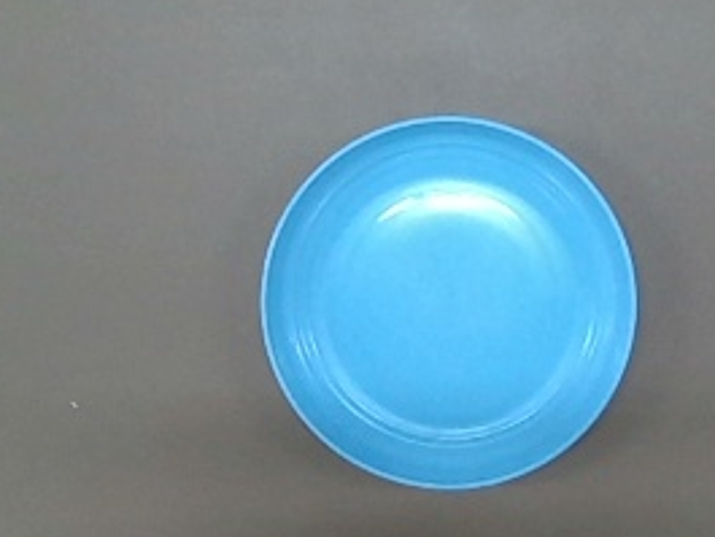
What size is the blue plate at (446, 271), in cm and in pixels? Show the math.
Physical size ≈ 19.7 cm
Opposite edges: (263, 303), (635, 303)
Apparent size = 635 - 263 = 372 px
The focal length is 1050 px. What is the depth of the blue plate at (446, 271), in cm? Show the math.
Distance = focal length × physical size / apparent size = 1050 × 19.7 / 372 = 55.6 cm
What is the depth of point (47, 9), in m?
0.57
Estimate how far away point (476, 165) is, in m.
0.56
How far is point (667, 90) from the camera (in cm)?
56.2
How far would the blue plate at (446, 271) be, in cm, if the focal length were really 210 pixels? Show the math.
Distance = focal length × physical size / apparent size = 210 × 19.7 / 372 = 11.1 cm
